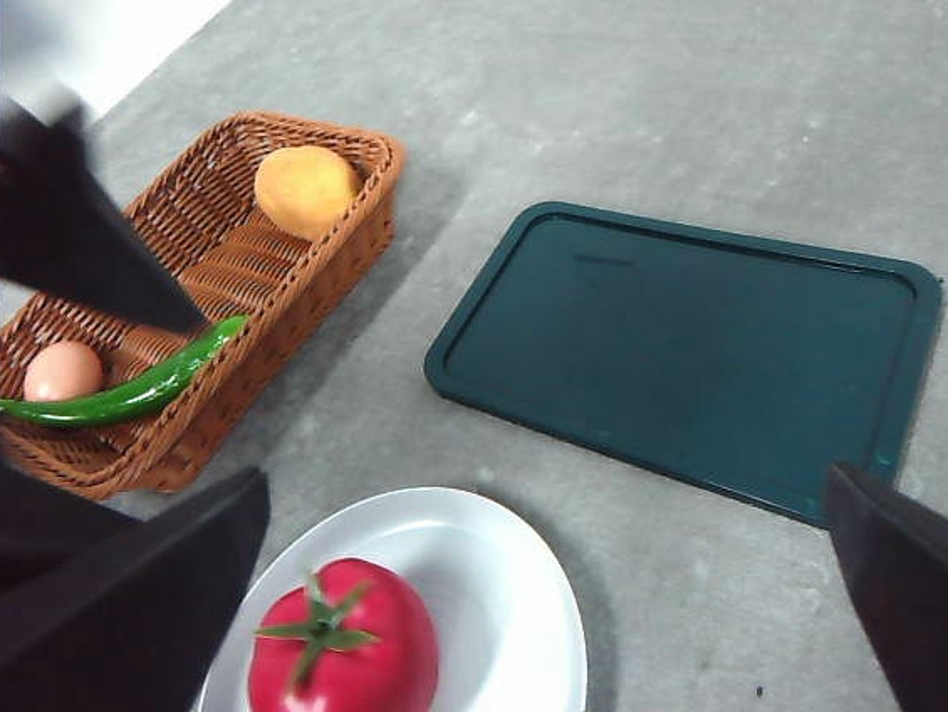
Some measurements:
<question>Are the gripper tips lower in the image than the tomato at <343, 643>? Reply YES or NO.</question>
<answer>NO</answer>
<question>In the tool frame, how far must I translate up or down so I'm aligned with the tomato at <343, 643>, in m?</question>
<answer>0.163 meters down</answer>
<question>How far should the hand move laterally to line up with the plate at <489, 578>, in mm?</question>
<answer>28 millimeters left</answer>
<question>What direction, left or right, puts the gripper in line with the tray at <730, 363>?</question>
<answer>right</answer>
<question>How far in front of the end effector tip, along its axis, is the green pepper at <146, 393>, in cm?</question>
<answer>31.2 centimeters</answer>
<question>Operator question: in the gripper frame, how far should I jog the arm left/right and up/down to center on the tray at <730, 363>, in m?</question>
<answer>0.102 meters right, 0.108 meters down</answer>
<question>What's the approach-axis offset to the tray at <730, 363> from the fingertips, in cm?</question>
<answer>27.2 centimeters</answer>
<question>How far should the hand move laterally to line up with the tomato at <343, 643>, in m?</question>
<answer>0.081 meters left</answer>
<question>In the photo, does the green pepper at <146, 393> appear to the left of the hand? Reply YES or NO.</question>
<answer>YES</answer>
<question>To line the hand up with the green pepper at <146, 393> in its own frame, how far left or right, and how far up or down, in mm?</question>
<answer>245 millimeters left, 147 millimeters down</answer>
